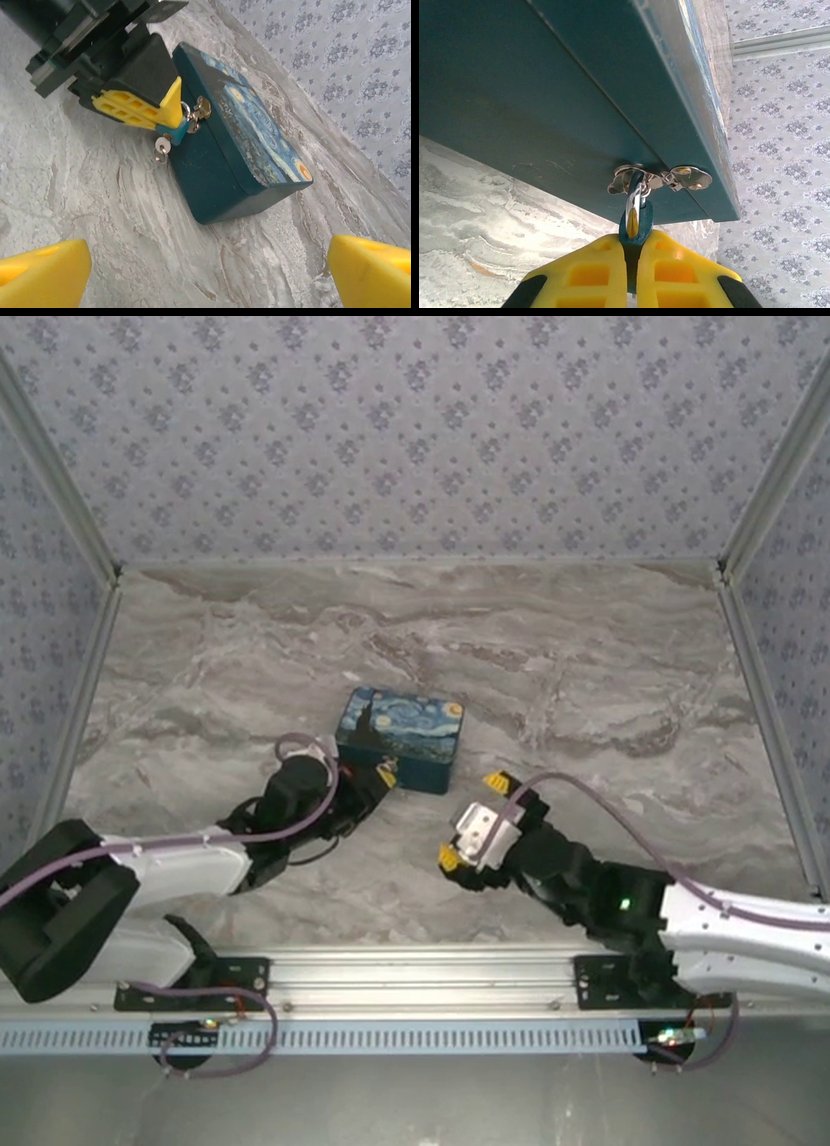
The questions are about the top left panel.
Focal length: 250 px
Operator: Robot, how far forward along the approach axis is the Starry Night box at 253,138 from your fingertips? Reply in plain English.
Robot: It's 143 millimetres.
Operator: How far ahead of your fingertips is the small silvery key at 161,150, counting only the way the gripper faces? Reply in plain English.
Robot: Looks like 110 millimetres.
Operator: What lateral offset separates the Starry Night box at 253,138 from the gripper's fingertips? Reply in plain English.
Robot: That's 41 millimetres right.
